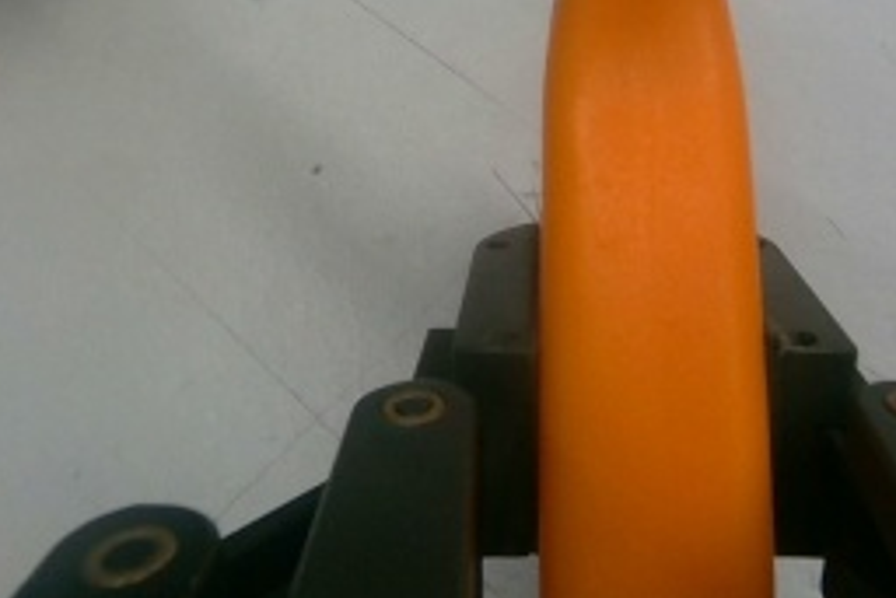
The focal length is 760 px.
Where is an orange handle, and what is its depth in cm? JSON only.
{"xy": [652, 540], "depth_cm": 7.0}
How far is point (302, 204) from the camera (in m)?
0.200
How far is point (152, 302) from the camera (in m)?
0.189
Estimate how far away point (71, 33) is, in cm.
22.5
